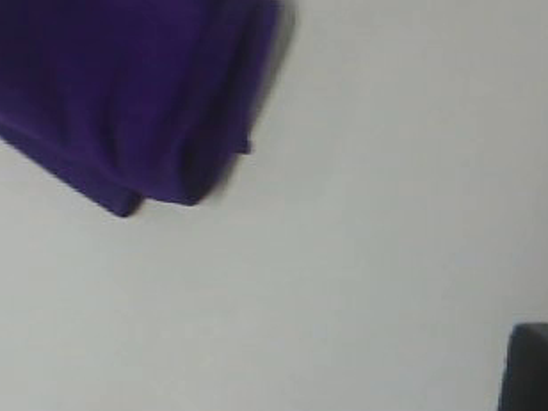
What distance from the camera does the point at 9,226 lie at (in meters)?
0.469

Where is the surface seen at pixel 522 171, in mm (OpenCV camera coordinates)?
(112, -16, 415)

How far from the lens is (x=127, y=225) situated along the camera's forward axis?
45.5cm

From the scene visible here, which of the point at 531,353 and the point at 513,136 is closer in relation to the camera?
the point at 531,353

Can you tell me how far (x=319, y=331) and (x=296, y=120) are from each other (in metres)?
0.103

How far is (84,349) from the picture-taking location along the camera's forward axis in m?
0.455

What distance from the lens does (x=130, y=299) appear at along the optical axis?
1.483 ft

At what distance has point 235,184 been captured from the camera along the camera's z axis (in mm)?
443

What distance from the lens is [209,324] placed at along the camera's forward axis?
44.2 centimetres

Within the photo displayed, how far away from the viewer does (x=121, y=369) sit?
450mm

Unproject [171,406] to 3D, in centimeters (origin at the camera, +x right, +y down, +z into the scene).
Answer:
(-5.1, 9.9, 44.3)

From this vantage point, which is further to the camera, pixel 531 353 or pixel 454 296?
pixel 454 296

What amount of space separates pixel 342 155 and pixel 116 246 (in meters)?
0.125

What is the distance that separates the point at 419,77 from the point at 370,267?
0.306ft

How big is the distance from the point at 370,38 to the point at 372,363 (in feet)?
0.509

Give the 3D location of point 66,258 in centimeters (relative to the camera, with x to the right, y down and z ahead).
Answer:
(-10.9, 2.8, 46.1)

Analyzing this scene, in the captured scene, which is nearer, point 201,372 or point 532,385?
point 532,385

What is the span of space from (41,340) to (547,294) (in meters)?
0.249

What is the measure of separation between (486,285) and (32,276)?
22.8cm

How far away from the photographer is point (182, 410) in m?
0.442

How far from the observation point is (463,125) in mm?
422
